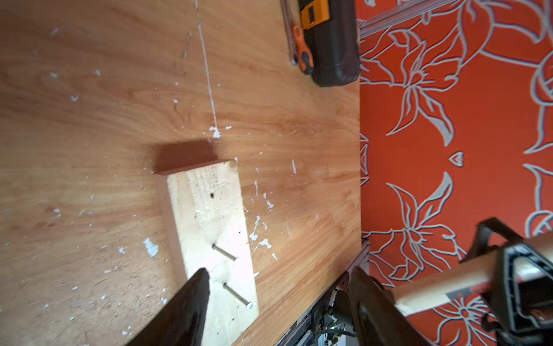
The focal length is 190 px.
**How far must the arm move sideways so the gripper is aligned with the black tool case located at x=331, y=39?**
Right 10.1 centimetres.

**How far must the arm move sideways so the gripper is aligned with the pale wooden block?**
Left 8.2 centimetres.

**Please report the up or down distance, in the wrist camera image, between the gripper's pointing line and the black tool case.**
Up 12.6 centimetres.

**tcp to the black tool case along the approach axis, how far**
Roughly 38.1 centimetres.

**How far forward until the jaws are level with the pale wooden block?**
Roughly 10.4 centimetres.

